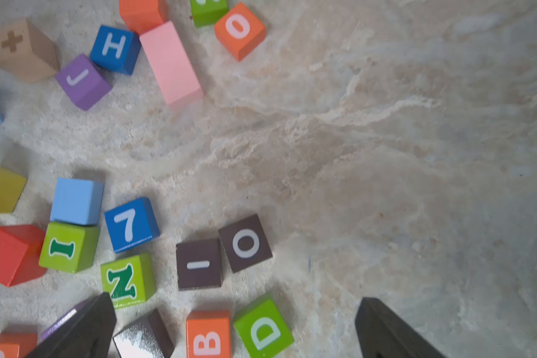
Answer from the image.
[request] If a box is put right beside the plain red cube seen at <10, 255> on its left-hand side in the picture, is it horizontally closer to the long pink block seen at <162, 45> than the plain red cube seen at <10, 255> is?
A. yes
B. no
[reply] B.
[request] If a printer prints this photo starting from its bottom edge, which of the plain red cube seen at <10, 255> or the long pink block seen at <162, 45> gets printed first?
A. the plain red cube
B. the long pink block
[reply] A.
[request] Moving the long pink block seen at <162, 45> only sideways to close the gap with the plain red cube seen at <10, 255>, does it go right or left?
A. left
B. right
[reply] A.
[request] If a waterline drawn on the image rose steadily from its bottom edge, which of the plain red cube seen at <10, 255> or the long pink block seen at <162, 45> would it reach last?
A. the long pink block
B. the plain red cube
[reply] A.
